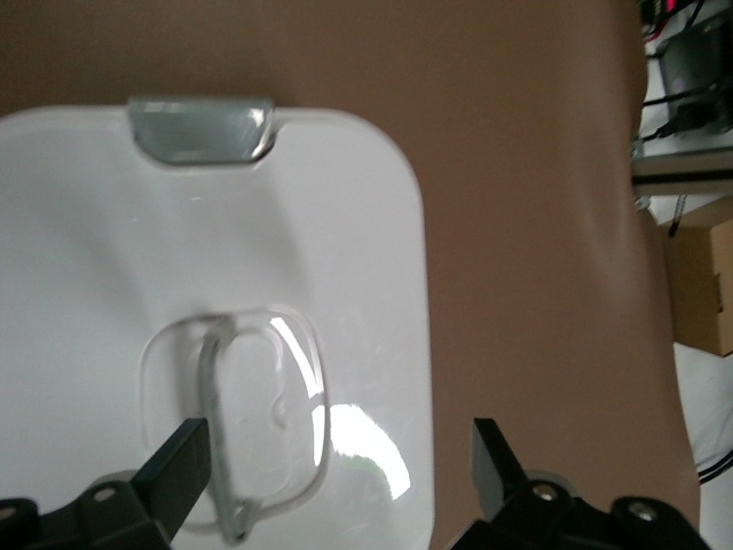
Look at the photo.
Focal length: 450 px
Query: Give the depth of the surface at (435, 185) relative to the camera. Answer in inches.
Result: 16.8 inches
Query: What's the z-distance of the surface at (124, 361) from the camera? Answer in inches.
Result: 9.1 inches
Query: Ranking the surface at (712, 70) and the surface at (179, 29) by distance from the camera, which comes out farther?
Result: the surface at (712, 70)
